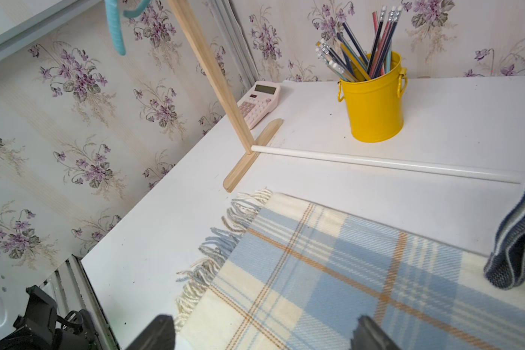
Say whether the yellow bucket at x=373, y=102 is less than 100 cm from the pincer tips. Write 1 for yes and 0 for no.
1

